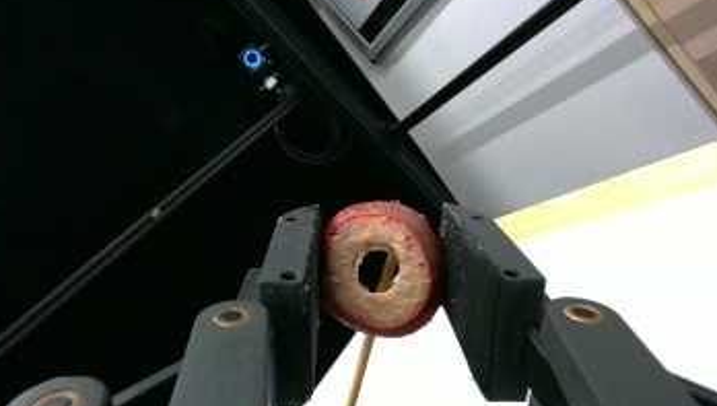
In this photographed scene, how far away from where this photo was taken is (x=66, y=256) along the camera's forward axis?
116.0cm

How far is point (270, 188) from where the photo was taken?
149.0 centimetres

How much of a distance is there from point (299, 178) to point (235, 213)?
26.1 centimetres

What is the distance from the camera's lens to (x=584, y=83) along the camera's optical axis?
4.392 feet

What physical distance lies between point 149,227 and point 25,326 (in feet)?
1.237

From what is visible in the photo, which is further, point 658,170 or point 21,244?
point 21,244

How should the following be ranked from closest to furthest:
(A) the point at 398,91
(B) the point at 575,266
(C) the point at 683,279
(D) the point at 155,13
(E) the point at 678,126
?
(C) the point at 683,279
(B) the point at 575,266
(E) the point at 678,126
(D) the point at 155,13
(A) the point at 398,91

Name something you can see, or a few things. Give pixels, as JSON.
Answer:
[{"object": "red-skinned ring slice", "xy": [382, 268]}]

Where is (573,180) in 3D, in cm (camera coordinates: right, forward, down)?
(72.8, 154.1, -7.6)

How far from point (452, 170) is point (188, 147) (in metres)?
1.008

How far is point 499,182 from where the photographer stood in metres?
1.723

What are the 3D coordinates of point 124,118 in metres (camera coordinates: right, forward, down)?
(-0.694, 1.308, -0.251)

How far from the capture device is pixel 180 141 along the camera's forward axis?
1.373m

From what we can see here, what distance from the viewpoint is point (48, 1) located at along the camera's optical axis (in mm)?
1268

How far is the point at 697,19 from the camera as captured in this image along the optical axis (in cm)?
113.0

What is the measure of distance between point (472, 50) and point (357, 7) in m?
0.462

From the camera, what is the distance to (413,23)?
5.179 feet

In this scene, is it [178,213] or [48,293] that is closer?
[48,293]
